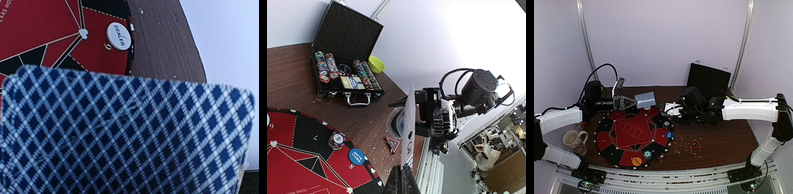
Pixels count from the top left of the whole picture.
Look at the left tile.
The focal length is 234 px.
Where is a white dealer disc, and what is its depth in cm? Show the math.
Position in the image: (117, 36)
Edge pixels: (108, 25), (129, 47)
Apparent size = √((129 − 108)² + (47 − 25)²) = 30 px
Real size ≈ 4.8 cm
Depth = focal length × real size ÷ apparent size = 234 × 4.8 ÷ 30 = 37.4 cm
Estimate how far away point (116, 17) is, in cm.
36.5
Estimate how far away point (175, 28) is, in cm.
47.7
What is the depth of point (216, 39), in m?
0.49
